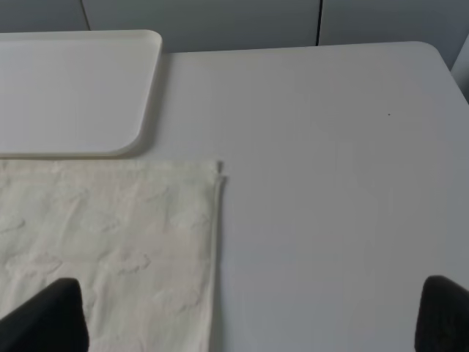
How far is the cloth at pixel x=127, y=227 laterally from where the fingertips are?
left: 11.0 cm

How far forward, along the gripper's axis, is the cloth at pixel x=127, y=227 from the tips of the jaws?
29.6 cm

